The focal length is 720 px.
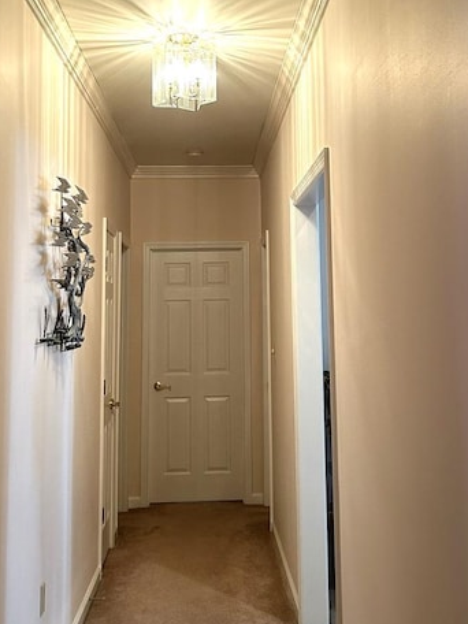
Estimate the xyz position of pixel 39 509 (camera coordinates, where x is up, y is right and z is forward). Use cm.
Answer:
(-70, -70, 279)

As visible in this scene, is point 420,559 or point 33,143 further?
point 33,143

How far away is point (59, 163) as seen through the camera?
2.99 m

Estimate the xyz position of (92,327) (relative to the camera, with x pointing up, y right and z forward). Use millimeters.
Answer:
(-68, -724, 3811)

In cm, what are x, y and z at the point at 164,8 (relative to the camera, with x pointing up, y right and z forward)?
(117, -27, 267)

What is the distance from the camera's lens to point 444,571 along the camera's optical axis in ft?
4.59

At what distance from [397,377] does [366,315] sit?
1.07 ft

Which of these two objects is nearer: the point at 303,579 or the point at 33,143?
the point at 33,143

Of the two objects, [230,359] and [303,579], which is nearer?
[303,579]

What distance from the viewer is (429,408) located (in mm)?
1438

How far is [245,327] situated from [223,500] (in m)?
1.31

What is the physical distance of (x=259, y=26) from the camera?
112 inches

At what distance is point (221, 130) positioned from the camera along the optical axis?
452 cm

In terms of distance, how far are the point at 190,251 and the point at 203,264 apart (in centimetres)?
15

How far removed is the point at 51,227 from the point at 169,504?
3379 millimetres

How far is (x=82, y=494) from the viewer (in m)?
3.69

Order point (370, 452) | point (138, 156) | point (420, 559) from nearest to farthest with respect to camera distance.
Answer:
1. point (420, 559)
2. point (370, 452)
3. point (138, 156)

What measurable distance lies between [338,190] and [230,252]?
137 inches

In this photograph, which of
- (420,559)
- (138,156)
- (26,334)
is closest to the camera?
(420,559)

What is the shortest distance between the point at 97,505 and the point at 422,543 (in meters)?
2.92

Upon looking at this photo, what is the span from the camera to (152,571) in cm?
436

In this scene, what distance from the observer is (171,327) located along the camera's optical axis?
18.9 ft

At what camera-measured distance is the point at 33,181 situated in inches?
102
